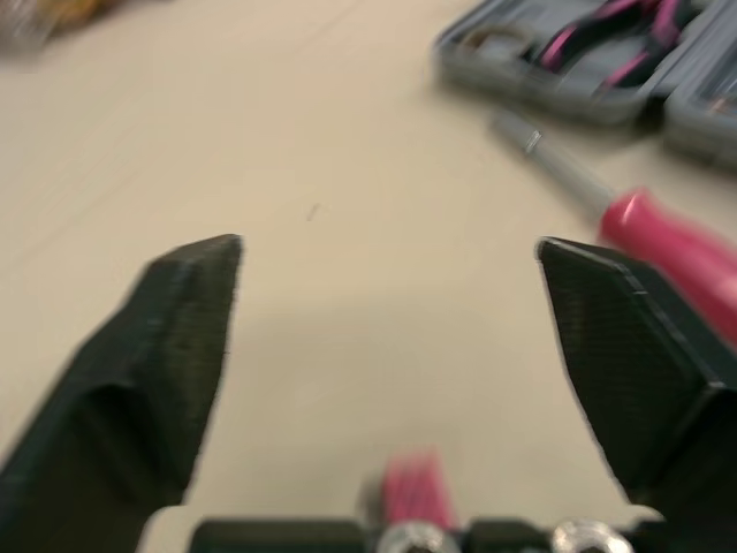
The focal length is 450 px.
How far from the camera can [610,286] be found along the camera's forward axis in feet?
0.234

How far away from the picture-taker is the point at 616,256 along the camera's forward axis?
0.076 meters

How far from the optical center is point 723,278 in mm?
165

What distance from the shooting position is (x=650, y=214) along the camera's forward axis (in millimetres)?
193

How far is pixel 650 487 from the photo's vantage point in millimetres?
66

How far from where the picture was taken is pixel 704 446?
58 mm

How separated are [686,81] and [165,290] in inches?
10.97

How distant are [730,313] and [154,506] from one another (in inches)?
7.39

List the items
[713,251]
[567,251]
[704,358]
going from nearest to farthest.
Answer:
1. [704,358]
2. [567,251]
3. [713,251]

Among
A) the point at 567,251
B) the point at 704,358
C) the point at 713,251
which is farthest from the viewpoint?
the point at 713,251

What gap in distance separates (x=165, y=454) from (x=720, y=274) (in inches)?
7.56

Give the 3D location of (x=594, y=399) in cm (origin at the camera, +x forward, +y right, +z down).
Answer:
(7.7, 3.9, 2.1)

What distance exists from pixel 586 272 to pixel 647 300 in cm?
1.5

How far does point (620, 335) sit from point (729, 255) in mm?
145

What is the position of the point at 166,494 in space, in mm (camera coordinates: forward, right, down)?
(67, -30, 33)

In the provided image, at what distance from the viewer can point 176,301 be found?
0.214 ft

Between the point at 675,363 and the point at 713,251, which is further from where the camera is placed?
the point at 713,251

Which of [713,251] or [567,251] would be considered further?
[713,251]

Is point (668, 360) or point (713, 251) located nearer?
point (668, 360)

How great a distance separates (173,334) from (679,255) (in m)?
0.192

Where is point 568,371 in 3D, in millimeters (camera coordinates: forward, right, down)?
(87, 39, 19)

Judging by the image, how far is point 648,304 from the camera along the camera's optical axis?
0.064 m

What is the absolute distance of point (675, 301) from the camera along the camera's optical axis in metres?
0.065
